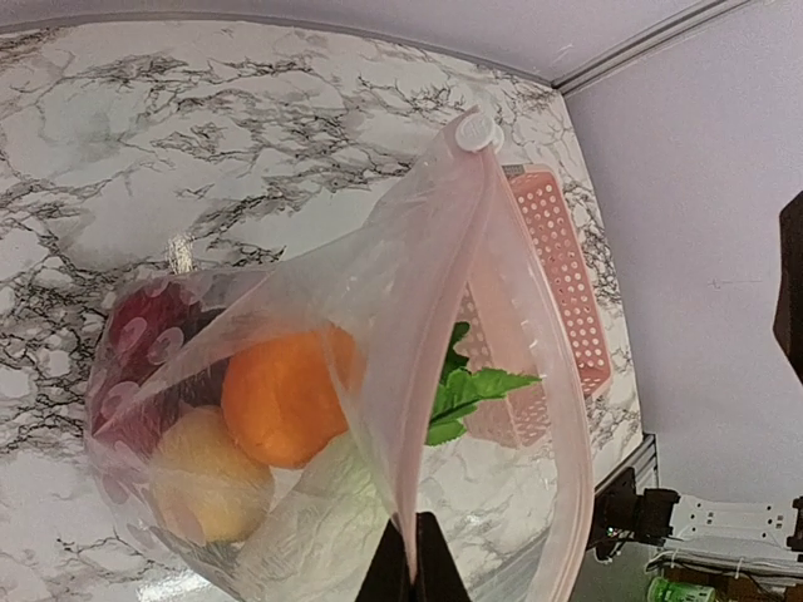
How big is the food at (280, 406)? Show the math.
True span ≈ 6.3 cm
Edge pixels: (260, 342), (300, 467)
Apparent span = √((300 - 260)² + (467 - 342)²) = 131 px
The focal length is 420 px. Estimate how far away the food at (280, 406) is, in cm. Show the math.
Distance = focal length × true span / apparent span = 420 × 6.3 / 131 = 20.2 cm
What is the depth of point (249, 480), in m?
0.19
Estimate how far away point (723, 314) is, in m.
0.59
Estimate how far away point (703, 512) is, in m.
0.43
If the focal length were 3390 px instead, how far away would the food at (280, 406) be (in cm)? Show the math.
Distance = focal length × true span / apparent span = 3390 × 6.3 / 131 = 163.0 cm
